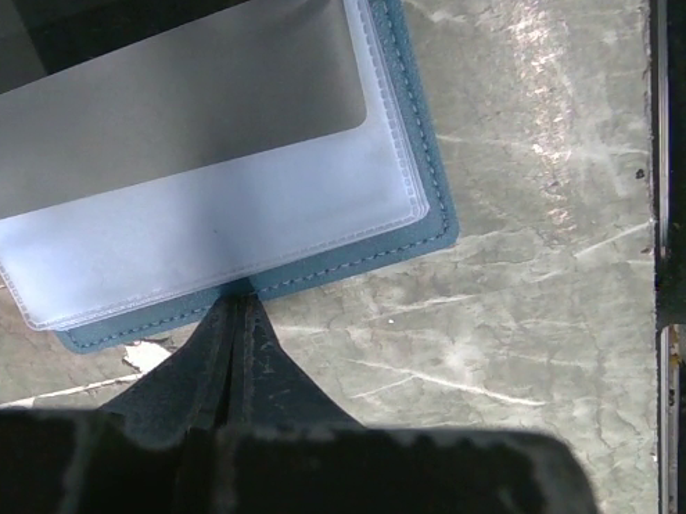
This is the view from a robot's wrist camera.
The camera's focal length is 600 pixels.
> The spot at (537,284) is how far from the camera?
Approximately 154 mm.
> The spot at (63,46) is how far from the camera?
Approximately 106 mm.
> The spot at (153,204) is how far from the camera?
Approximately 124 mm.
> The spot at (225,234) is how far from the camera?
Approximately 130 mm.
